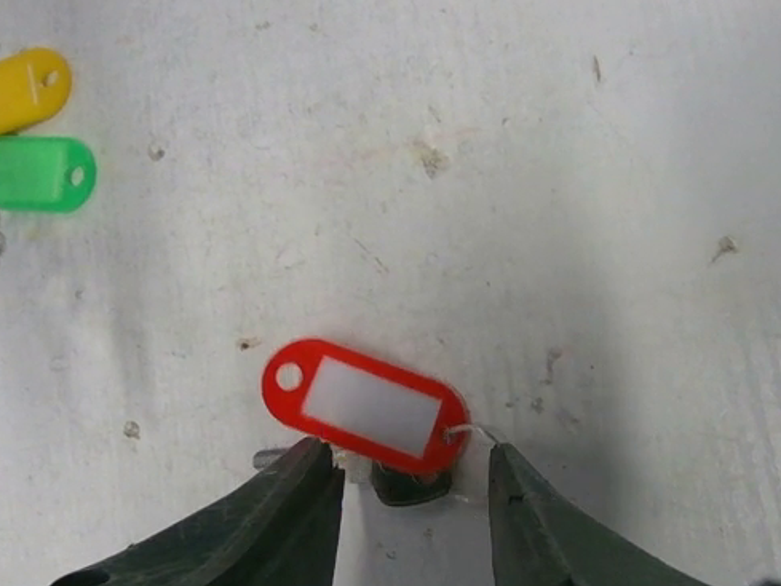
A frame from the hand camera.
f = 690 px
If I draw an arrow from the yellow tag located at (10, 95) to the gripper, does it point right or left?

right

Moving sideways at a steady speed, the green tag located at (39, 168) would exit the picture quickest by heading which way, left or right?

left

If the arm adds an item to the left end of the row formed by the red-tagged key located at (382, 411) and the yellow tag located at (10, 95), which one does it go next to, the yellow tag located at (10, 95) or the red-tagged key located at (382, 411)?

the yellow tag

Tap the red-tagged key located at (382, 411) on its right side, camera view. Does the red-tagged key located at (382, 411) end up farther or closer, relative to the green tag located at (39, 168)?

closer

